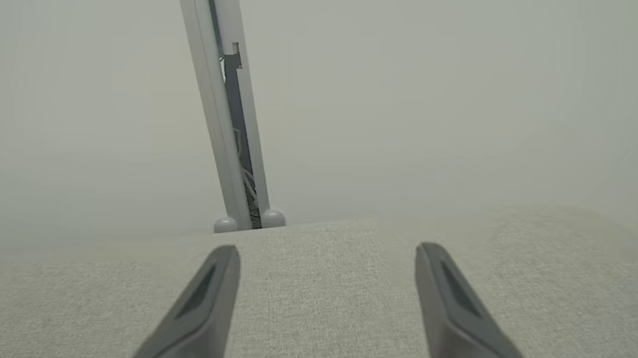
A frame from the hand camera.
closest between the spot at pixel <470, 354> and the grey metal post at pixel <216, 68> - the spot at pixel <470, 354>
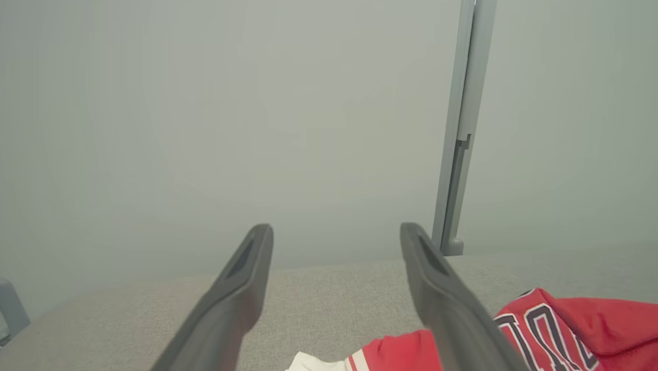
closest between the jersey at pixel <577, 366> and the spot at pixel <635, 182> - the jersey at pixel <577, 366>
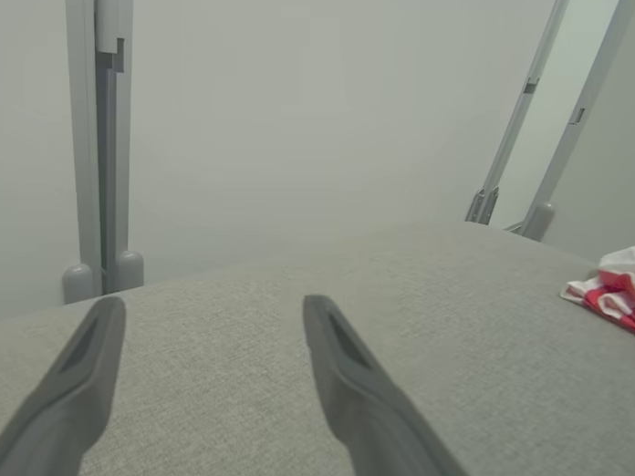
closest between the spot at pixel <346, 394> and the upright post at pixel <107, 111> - the spot at pixel <346, 394>
